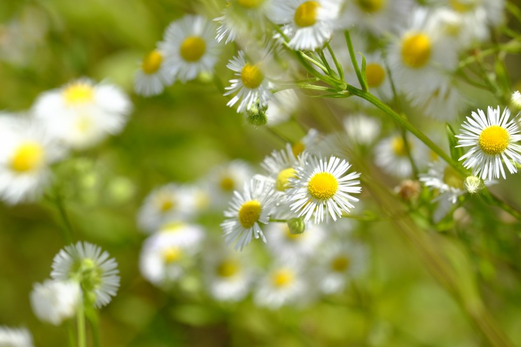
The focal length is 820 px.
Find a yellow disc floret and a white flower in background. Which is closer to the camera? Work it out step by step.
Yellow disc floret: at (416, 50), depth ≈ 16.0 cm
White flower in background: at (82, 112), depth ≈ 18.9 cm
Compare the depths: 16.0 < 18.9
Closer to the camera: yellow disc floret
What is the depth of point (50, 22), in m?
0.222
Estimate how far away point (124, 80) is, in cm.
22.5
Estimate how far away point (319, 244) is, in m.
0.179
